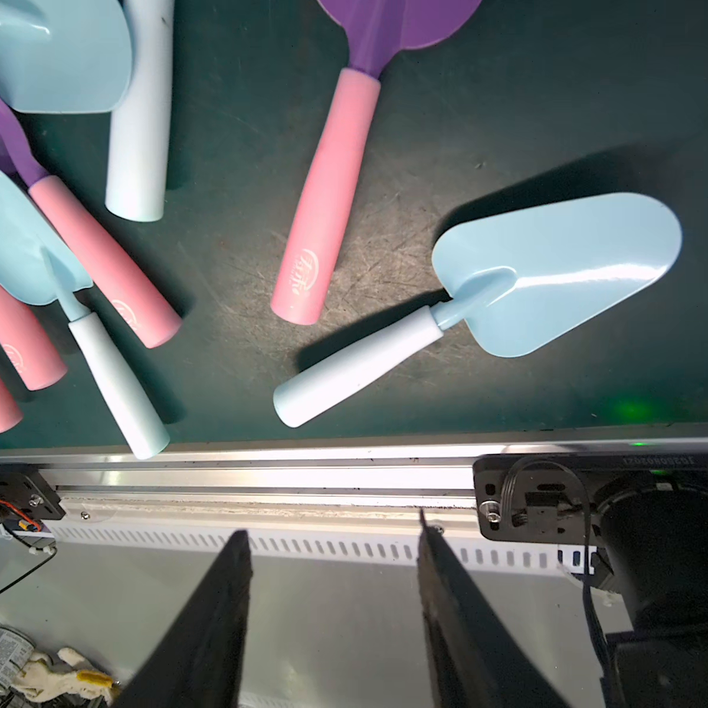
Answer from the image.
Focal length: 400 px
[request] If you removed whichever of the pink handle @ [332, 178] or the flat-nosed blue shovel @ [536, 269] is further right in the image, which would remain?
[A] the pink handle [B] the flat-nosed blue shovel
[reply] [A] the pink handle
[request] Ranking the objects by how close they appear to the image's bottom edge, closest first, does the flat-nosed blue shovel @ [536, 269] rank above the purple shovel @ [387, 25]?
[A] yes [B] no
[reply] [A] yes
[request] If the pink handle @ [332, 178] tows the flat-nosed blue shovel @ [536, 269] behind it, which way is the pair heading in the image, right or left?
[A] left [B] right
[reply] [A] left
